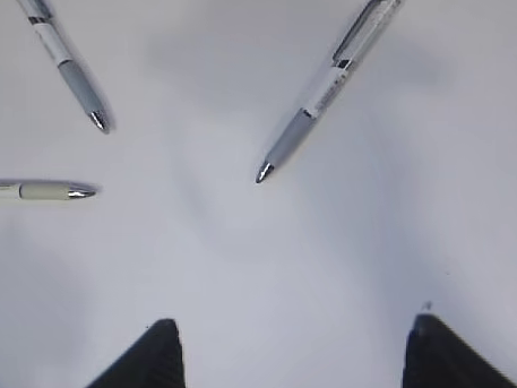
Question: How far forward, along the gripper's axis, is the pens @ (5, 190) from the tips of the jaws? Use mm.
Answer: about 276 mm

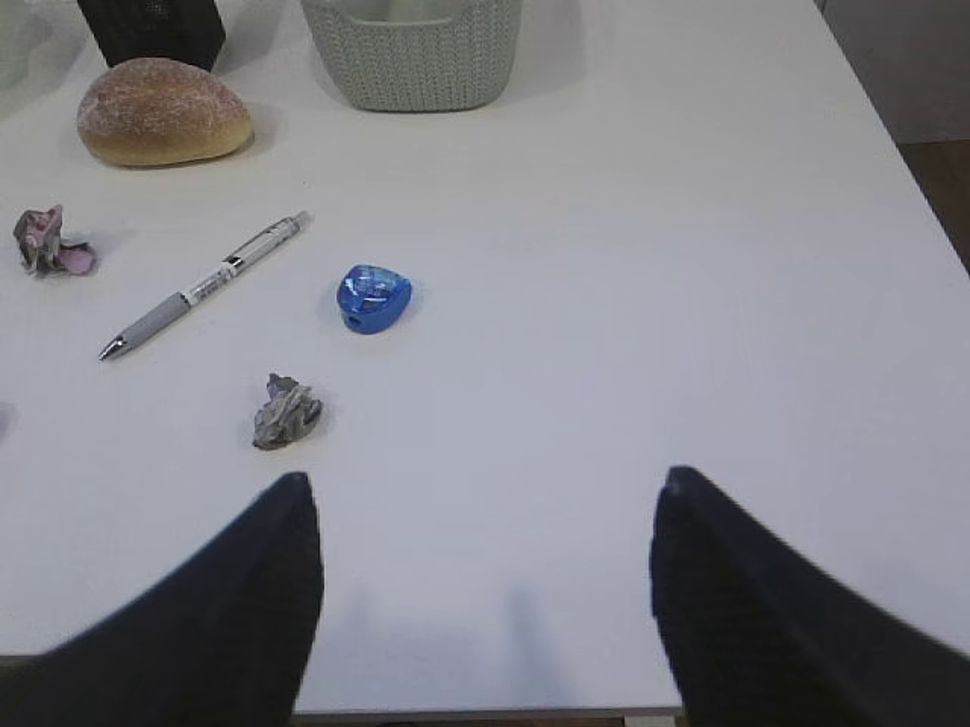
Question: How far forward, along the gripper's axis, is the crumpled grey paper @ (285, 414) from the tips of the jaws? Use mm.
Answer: about 224 mm

